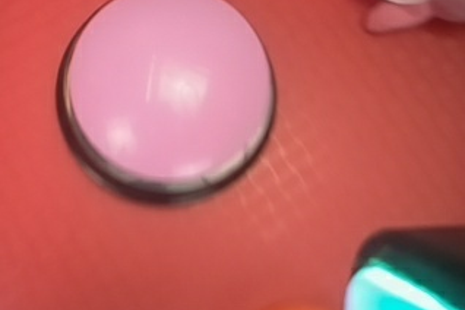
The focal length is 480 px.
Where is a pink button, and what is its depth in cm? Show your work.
Location: (165, 87)
Edge pixels: (114, 0), (223, 182)
Size in the image = sqrt((223 - 114)^2 + (182 - 0)^2) = 212 px
True size ≈ 7.6 cm
Depth = focal length * true size / size in the image = 480 * 7.6 / 212 = 17.2 cm
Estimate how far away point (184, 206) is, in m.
0.196
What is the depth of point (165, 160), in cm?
16.4
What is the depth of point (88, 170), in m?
0.196
